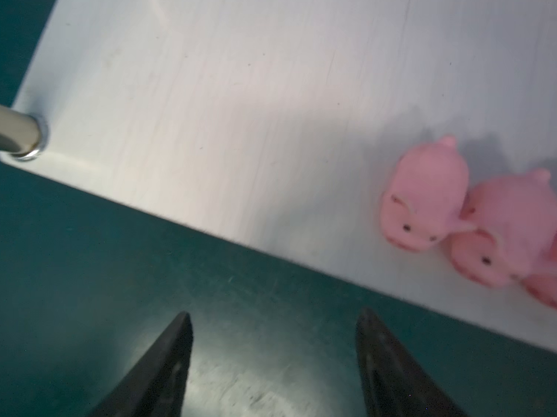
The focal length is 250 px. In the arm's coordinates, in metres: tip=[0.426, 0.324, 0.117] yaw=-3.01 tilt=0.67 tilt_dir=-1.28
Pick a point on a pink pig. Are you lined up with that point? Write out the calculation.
Pink pig: pixel (425, 194)
Spot straight below the gripper: (281, 280)
Gap right in the picture ~ 0.069 m
Gap up in the picture ~ 0.047 m
Picture right, in the arm's axes = (cos(yaw), sin(yaw)) = (cos(-3.01), sin(-3.01)) = (-0.991, -0.131)
Picture up, in the arm's axes = (-sin(yaw), cos(yaw)) = (0.131, -0.991)
Move = gap right * picture right + gap up * picture up = 0.069 * (-0.991, -0.131) + 0.047 * (0.131, -0.991) = (-0.062, -0.056) m
Goal = tip + move = (0.426, 0.324) + (-0.062, -0.056) = (0.364, 0.268) m
Length of the move = sqrt((-0.062)**2 + (-0.056)**2) = 0.084 m
Lined up (within 0.02 m)? 0.084 >= 0.02, so no
